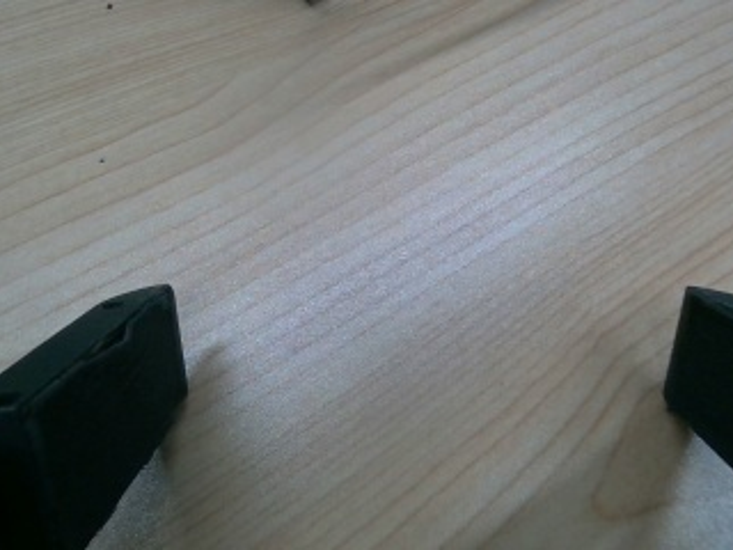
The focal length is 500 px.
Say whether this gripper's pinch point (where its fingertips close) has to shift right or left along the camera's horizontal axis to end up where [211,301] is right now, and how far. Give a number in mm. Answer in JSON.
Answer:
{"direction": "left", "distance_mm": 44}

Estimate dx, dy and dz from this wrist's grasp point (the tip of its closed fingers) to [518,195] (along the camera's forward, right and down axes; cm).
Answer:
(0.4, 2.5, -2.6)

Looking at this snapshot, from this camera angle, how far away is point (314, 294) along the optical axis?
0.350 feet

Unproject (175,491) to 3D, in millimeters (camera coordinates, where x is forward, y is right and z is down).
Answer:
(90, -35, 39)

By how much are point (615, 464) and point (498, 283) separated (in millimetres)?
41

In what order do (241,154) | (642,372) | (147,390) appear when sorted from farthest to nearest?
(241,154)
(642,372)
(147,390)

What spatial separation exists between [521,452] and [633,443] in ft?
0.07

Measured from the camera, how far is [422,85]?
133mm

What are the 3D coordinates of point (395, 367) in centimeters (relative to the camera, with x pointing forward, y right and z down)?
(9.9, 0.6, 1.9)

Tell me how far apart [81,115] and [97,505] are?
0.10 m

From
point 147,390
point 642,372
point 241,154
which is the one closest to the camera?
point 147,390

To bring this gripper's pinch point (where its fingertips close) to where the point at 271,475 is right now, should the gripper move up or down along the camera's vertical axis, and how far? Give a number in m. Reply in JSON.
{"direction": "down", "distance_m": 0.029}

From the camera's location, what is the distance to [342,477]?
0.09 meters

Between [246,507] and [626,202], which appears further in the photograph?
[626,202]

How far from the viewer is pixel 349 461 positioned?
3.61 inches

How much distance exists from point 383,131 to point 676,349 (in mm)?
81

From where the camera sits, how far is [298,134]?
0.414 feet

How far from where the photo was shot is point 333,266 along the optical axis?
0.359 feet

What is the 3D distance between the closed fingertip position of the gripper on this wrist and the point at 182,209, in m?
0.06

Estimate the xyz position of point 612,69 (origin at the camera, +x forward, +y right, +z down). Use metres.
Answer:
(0.135, 0.068, -0.056)

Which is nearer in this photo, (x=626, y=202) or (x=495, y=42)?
(x=626, y=202)

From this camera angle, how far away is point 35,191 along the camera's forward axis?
0.12 meters

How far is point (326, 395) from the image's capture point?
0.319 feet

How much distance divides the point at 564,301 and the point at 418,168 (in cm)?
4.6

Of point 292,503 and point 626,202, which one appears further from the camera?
point 626,202

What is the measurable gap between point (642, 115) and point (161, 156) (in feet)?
0.41

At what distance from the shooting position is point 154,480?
91 millimetres
